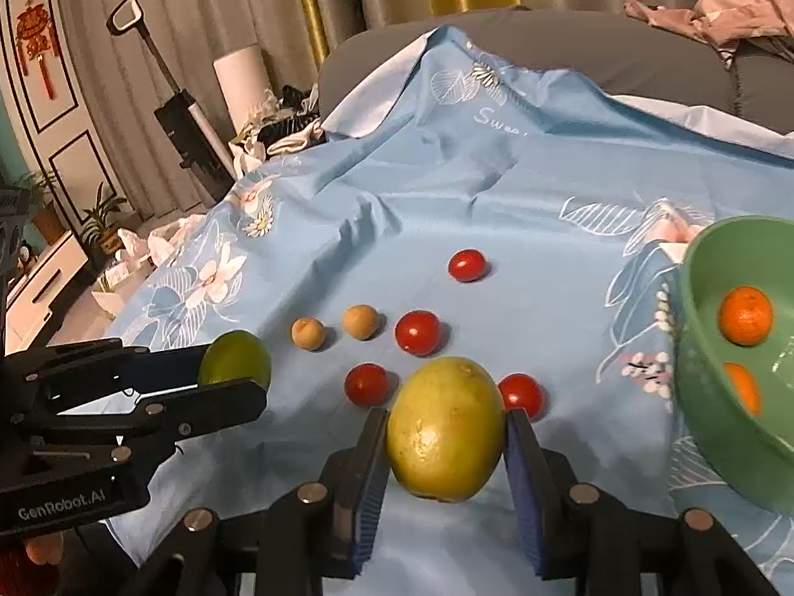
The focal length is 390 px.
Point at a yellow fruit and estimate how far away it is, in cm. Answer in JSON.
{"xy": [448, 426], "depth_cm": 9.8}
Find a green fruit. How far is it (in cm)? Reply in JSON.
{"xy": [236, 355], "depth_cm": 14.4}
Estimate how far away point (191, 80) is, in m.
1.081
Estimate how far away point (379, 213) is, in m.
0.373
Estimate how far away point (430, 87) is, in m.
0.532
